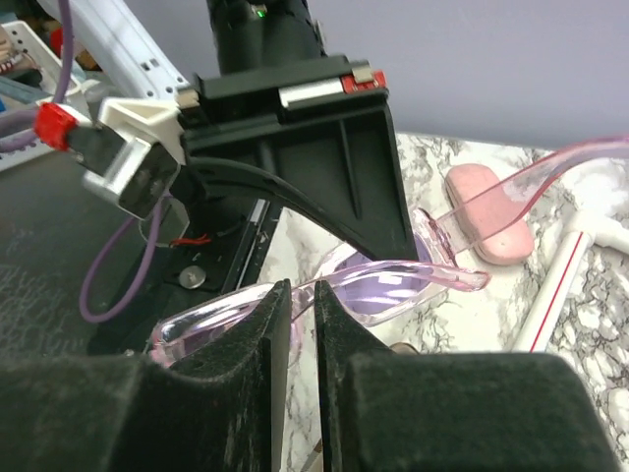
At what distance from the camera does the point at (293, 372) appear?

37.0cm

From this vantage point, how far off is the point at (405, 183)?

53.8cm

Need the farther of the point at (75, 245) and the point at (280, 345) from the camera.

The point at (75, 245)

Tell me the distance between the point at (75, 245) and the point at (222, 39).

38.5cm

